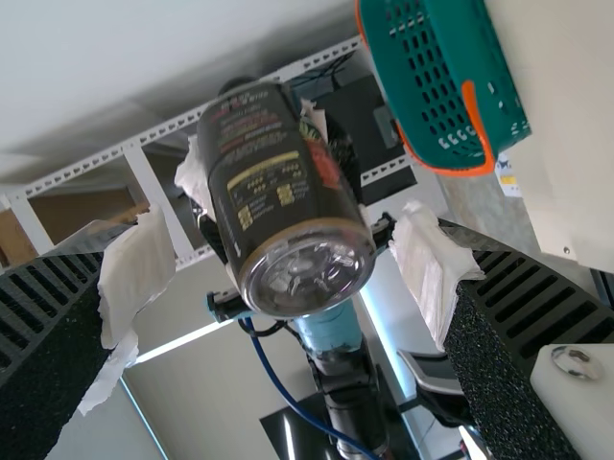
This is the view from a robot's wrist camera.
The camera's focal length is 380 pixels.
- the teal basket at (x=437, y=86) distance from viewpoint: 69.5 centimetres
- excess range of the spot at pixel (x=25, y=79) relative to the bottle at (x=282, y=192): 56.9 centimetres
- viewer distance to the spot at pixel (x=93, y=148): 131.2 centimetres
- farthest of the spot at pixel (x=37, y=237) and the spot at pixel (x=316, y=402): the spot at pixel (x=316, y=402)
